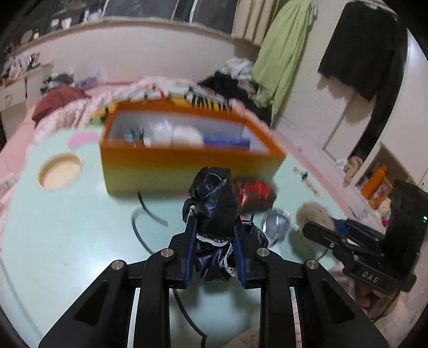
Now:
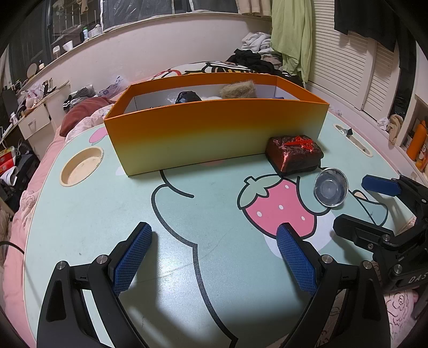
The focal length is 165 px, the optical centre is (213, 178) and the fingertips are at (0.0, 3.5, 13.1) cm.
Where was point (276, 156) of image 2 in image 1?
[237, 196]
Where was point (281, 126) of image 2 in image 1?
[244, 170]
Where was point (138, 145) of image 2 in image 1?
[125, 171]
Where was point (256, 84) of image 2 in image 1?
[228, 124]
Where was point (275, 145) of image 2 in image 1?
[237, 187]
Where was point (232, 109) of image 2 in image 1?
[207, 156]
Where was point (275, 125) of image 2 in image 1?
[239, 169]
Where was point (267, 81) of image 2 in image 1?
[237, 120]
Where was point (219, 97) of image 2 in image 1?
[194, 133]
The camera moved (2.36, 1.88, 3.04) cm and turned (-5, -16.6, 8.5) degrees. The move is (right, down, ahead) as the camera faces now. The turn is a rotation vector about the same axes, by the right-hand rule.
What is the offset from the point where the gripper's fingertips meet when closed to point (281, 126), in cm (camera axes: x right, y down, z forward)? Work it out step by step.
Match in image 1: (244, 170)
Lens distortion: too large to triangulate
Depth ≈ 15.7 cm
Right of the camera ≈ 7.2 cm
Down from the camera ≈ -5.5 cm
From the fingertips = (right, down, depth) - fingertips = (7.2, -5.5, 15.7) - (0.0, 3.5, 13.1) = (7.2, -9.0, 2.6) cm
Is that point where the fingertips would close? no
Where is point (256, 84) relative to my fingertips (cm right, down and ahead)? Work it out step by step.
Match in image 1: (228, 124)
Lens distortion: too large to triangulate
Depth ≈ 23.4 cm
Right of the camera ≈ 7.2 cm
Down from the camera ≈ -15.6 cm
From the fingertips = (right, down, depth) - fingertips = (7.2, -15.6, 23.4) - (0.0, 3.5, 13.1) = (7.2, -19.1, 10.3) cm
Is that point where the fingertips would close? no
